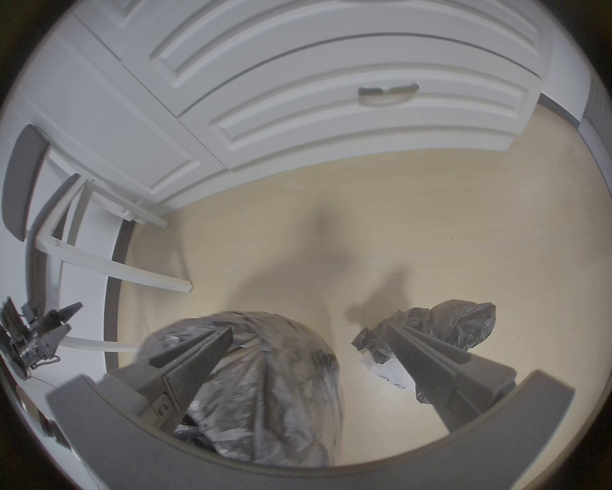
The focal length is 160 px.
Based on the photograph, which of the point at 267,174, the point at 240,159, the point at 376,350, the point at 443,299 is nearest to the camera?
the point at 376,350

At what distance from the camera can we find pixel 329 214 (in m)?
0.348

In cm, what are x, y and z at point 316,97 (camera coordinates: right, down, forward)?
(1.9, -25.9, 22.8)

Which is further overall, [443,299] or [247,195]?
[247,195]

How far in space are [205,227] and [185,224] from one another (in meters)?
0.131

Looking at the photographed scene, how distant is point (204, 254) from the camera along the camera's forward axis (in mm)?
440

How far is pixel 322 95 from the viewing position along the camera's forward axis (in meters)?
0.225

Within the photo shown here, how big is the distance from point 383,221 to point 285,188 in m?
0.250

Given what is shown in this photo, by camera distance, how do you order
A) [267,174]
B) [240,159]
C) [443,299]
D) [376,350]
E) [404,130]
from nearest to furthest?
[376,350] → [443,299] → [404,130] → [240,159] → [267,174]

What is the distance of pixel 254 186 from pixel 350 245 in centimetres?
32.7

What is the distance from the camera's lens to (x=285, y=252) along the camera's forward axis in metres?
0.354

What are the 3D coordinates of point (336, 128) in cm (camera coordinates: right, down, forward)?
(6.2, -23.7, 28.8)

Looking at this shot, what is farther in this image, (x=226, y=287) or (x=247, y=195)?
(x=247, y=195)

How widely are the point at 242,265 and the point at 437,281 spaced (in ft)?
1.353

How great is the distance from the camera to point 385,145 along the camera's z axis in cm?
32.8

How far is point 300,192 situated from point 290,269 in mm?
188

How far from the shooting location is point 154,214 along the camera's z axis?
601 millimetres

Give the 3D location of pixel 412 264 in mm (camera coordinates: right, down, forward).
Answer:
(194, 34, 264)

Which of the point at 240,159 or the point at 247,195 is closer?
the point at 240,159

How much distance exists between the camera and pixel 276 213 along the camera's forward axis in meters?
0.396

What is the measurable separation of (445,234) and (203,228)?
640mm

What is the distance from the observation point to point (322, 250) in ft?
1.079

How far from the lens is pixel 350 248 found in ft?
1.021
